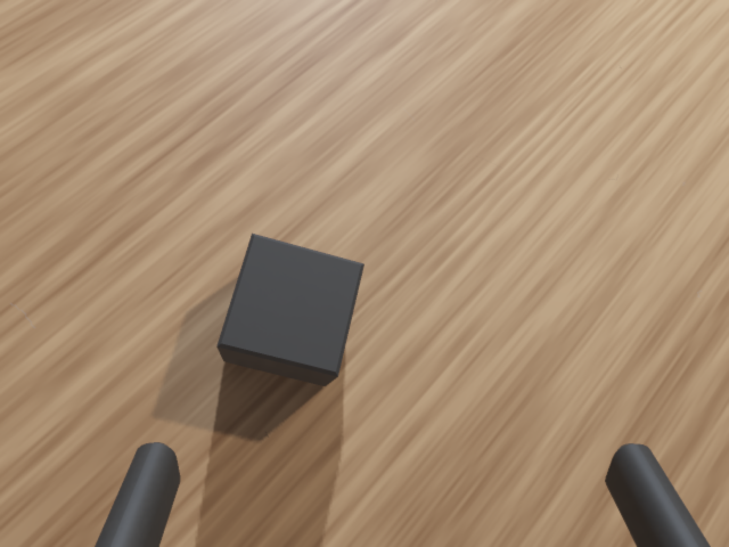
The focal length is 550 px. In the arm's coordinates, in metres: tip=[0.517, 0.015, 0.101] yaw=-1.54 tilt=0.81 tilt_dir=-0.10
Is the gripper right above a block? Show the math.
Block: pixel (291, 311)
Spot straight below the gripper: (342, 450)
Error right in the image ≈ -0.019 m
Error up in the image ≈ 0.036 m
Image right, in the arm's axes = (cos(yaw), sin(yaw)) = (cos(-1.54), sin(-1.54)) = (0.031, -1.000)
Image up, in the arm's axes = (-sin(yaw), cos(yaw)) = (1.000, 0.031)
Move = error right · image right + error up · image up = -0.019 · (0.031, -1.000) + 0.036 · (1.000, 0.031) = (0.035, 0.020) m
Goal = tip + move = (0.517, 0.015) + (0.035, 0.020) = (0.552, 0.035) m
Length of the move = √(0.035² + 0.020²) = 0.040 m
Lined up (within 0.02 m)? 0.040 ≥ 0.02, so no
